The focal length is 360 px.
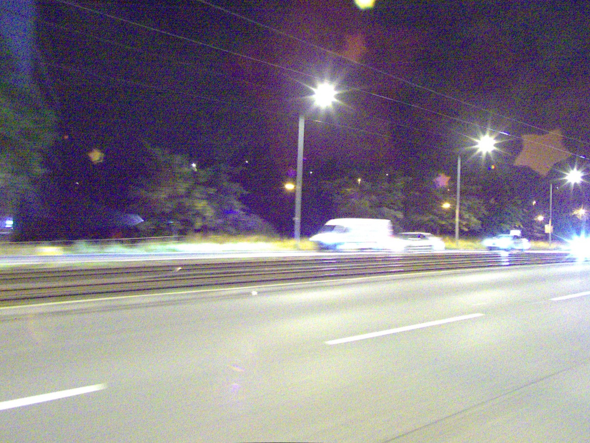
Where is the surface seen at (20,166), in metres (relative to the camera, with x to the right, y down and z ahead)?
(-16.51, -3.19, 21.30)

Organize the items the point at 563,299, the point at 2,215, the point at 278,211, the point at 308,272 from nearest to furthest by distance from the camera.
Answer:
the point at 563,299
the point at 308,272
the point at 2,215
the point at 278,211

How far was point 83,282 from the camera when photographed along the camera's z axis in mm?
7943

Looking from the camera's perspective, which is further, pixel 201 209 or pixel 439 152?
pixel 439 152

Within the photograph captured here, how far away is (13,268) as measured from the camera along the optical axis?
10.0 metres

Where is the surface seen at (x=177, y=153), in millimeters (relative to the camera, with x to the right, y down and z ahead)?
(-10099, -5601, 30702)

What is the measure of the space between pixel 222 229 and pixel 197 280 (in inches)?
1221

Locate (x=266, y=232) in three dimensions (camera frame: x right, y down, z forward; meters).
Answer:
(-3.36, 1.27, 41.96)

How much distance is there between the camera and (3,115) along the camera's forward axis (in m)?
18.7

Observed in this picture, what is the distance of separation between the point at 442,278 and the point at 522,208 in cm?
7558

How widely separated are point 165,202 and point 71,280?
24039 millimetres

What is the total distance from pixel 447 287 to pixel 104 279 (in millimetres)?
7927

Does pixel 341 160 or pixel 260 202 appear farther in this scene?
pixel 260 202

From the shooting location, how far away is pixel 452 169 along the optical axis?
53.3 meters

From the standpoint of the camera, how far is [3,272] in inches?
390

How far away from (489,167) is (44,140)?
6298cm

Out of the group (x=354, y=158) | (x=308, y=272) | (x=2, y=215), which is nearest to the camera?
(x=308, y=272)

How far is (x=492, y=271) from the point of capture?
11.2 meters

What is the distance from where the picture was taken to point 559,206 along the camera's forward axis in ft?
267

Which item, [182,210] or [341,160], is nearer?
[182,210]

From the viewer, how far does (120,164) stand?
5433 centimetres

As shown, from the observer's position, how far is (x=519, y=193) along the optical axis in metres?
73.4

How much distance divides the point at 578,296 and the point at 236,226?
102ft
